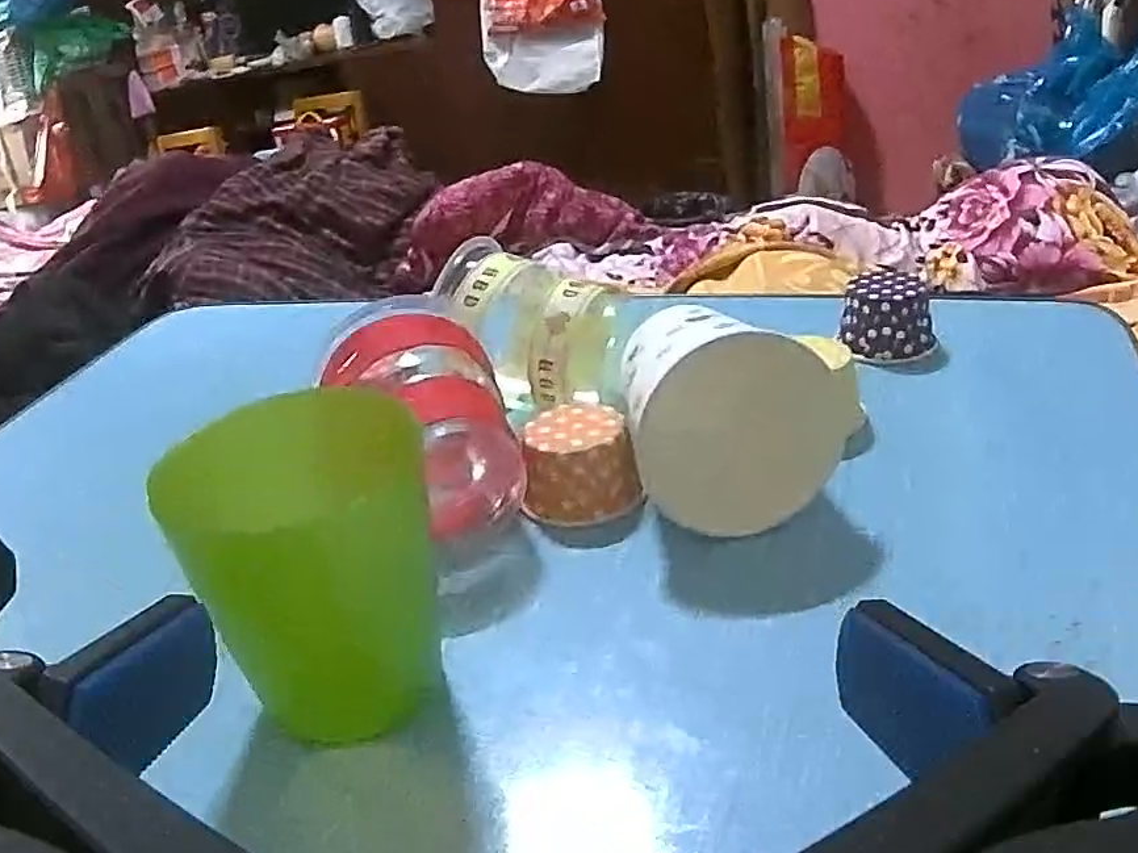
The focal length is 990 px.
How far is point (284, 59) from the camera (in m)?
2.915
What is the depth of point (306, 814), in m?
0.236
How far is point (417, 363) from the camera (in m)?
0.335
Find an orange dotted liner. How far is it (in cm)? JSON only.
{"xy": [581, 467], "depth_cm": 33.4}
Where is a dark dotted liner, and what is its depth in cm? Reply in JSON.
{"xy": [890, 316], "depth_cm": 40.9}
